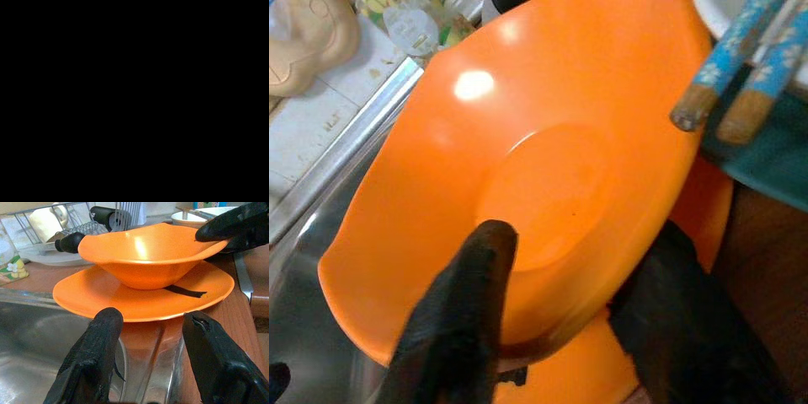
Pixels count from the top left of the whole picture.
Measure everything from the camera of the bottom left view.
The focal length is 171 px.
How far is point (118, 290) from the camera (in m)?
0.234
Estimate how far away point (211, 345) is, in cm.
6.7
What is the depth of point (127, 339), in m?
0.172
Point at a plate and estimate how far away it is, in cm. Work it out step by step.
Pixel: (142, 299)
Edge pixels: (52, 296), (232, 289)
Span in pixels = sqrt((232 - 52)**2 + (296 - 289)**2) = 180 px
Actual span ~ 20.0 cm
Depth = focal length * actual span / span in pixels = 171 * 20.0 / 180 = 19.0 cm
